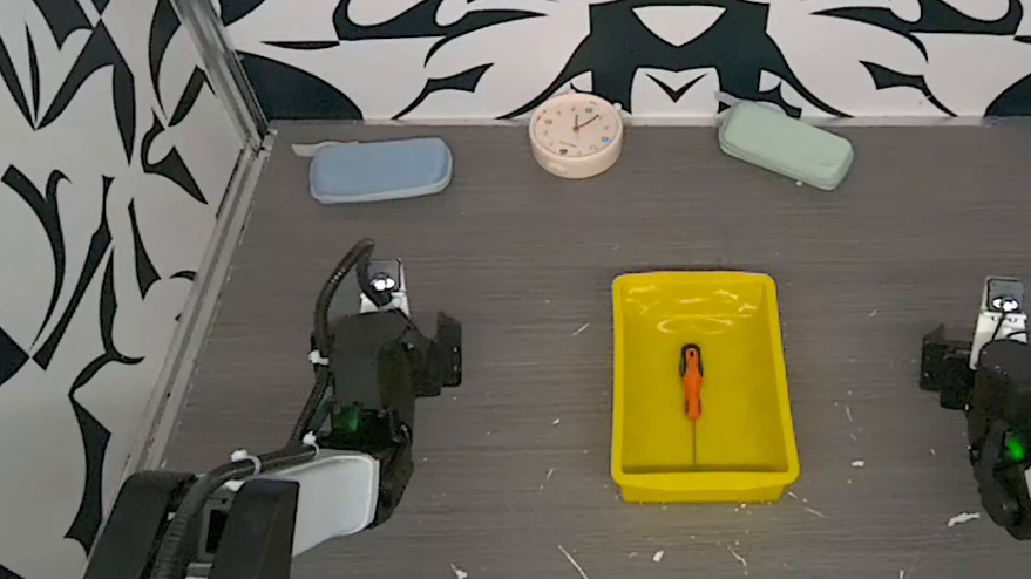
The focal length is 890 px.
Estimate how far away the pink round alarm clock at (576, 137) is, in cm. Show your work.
Edge pixels: (529, 137), (623, 137)
Real size ≈ 12.6 cm
Size in pixels = 623 − 529 = 94 px
Depth = focal length × real size ÷ size in pixels = 890 × 12.6 ÷ 94 = 119.3 cm
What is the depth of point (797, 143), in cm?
119.7
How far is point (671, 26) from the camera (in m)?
1.15
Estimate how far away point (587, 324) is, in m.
1.03
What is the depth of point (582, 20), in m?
1.15
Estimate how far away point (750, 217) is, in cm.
116.1
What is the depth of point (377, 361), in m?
0.71
